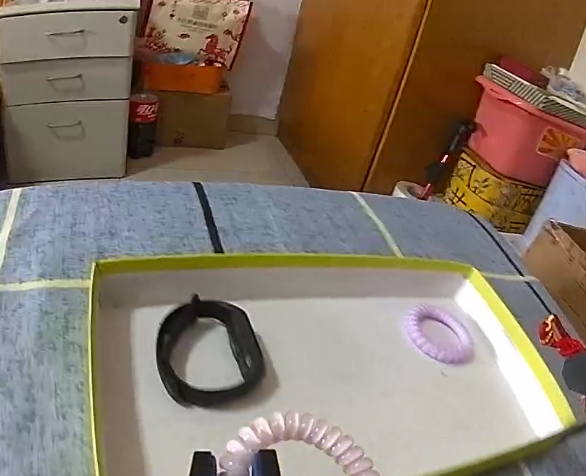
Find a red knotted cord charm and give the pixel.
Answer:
(558,340)

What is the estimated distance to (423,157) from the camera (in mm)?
1185

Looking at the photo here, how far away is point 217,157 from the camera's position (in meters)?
1.619

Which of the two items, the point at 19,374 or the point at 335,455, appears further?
the point at 19,374

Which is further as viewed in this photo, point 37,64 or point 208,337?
point 37,64

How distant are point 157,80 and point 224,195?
1224 millimetres

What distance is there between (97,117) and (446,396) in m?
1.247

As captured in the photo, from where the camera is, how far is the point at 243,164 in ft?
5.293

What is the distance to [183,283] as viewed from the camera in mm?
257

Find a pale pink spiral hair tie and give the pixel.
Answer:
(340, 442)

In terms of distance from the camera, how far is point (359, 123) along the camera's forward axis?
3.976 ft

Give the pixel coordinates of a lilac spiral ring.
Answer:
(438,335)

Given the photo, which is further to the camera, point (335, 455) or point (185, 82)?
point (185, 82)

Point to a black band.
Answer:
(208,355)

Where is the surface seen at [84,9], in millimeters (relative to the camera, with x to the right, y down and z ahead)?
(-511, -651, 992)

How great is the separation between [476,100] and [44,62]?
3.781 ft

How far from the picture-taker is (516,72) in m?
0.983

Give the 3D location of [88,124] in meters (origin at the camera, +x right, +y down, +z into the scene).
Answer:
(-0.586, -0.365, 1.205)

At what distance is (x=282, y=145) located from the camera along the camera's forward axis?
6.027 feet

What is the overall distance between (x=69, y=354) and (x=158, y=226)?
13.3cm

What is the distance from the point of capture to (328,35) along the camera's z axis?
1383 millimetres
